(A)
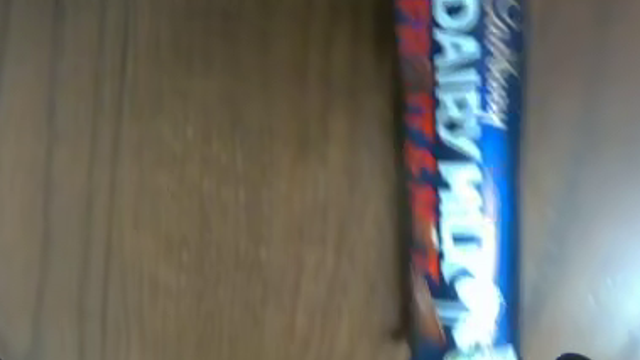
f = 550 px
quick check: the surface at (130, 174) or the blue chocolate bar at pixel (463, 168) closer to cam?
The blue chocolate bar at pixel (463, 168).
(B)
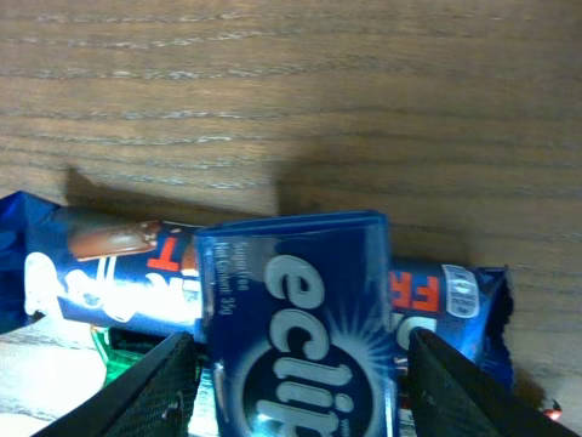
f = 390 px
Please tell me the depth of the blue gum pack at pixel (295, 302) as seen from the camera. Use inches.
3.0 inches.
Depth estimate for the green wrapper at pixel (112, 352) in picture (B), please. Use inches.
4.3 inches.
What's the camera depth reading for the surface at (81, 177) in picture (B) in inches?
4.7 inches.
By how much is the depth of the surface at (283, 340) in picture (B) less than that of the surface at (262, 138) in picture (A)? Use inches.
3.8 inches.
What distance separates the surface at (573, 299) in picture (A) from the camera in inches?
6.5 inches.
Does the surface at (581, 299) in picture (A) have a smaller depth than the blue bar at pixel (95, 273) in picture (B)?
No.
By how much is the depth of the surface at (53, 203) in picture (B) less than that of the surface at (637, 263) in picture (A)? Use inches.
1.7 inches.
